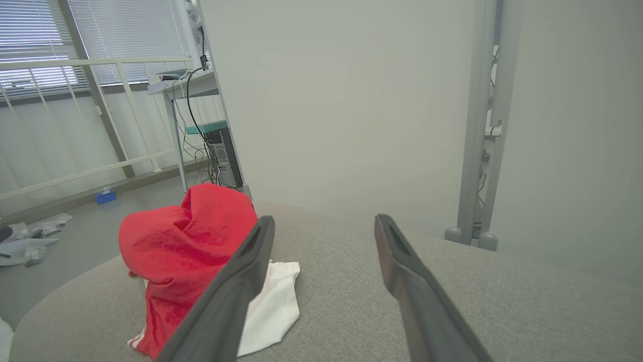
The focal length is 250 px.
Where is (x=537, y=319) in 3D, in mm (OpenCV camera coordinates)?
(200, 129, 217)

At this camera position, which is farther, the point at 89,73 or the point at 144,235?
the point at 89,73

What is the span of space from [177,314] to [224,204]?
14.8 centimetres

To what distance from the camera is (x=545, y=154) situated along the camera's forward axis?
0.45 m

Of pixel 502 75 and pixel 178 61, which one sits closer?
pixel 502 75

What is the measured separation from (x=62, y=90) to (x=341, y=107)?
1873 mm

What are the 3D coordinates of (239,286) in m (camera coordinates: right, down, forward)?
(-0.024, 0.031, 0.072)

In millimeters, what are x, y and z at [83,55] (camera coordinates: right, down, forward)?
(-1487, -776, 1479)

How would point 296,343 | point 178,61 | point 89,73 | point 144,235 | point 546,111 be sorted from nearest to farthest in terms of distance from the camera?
point 296,343
point 144,235
point 546,111
point 89,73
point 178,61

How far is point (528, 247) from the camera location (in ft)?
1.69

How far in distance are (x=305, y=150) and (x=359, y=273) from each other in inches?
23.44

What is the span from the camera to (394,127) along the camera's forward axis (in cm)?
61.9

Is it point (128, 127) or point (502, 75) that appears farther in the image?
point (128, 127)

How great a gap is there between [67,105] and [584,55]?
91.91 inches

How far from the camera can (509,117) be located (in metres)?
0.47

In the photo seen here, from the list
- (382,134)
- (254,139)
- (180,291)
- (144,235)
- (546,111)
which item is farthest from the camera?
(254,139)

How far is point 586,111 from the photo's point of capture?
39.4 centimetres

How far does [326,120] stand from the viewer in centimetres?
74.6

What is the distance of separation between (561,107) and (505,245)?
0.31 metres

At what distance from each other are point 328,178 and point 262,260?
0.74m

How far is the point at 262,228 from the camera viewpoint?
94 millimetres

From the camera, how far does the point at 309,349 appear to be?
21.7cm

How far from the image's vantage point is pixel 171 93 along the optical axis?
1252 mm
